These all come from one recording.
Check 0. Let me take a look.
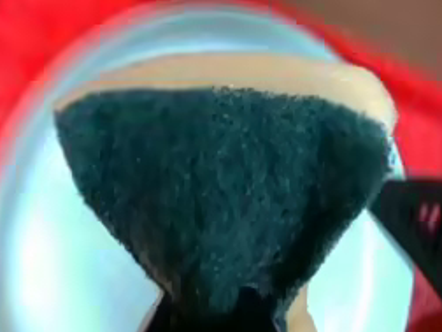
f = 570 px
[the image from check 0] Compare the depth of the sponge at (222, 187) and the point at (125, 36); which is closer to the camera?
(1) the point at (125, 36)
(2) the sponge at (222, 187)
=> (2) the sponge at (222, 187)
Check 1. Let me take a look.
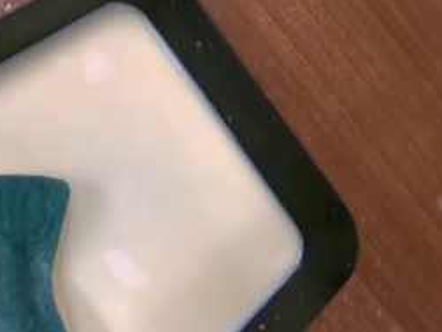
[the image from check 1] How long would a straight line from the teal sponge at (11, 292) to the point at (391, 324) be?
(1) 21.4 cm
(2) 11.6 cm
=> (1) 21.4 cm
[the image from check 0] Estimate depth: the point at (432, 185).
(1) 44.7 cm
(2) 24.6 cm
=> (2) 24.6 cm
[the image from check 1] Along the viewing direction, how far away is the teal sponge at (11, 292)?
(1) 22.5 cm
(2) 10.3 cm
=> (1) 22.5 cm
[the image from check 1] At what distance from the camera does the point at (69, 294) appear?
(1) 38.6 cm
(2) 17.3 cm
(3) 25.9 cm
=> (3) 25.9 cm
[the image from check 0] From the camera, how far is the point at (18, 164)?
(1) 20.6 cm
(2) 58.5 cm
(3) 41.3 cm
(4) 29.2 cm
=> (1) 20.6 cm
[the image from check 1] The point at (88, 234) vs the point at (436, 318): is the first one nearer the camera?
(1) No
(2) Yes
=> (2) Yes
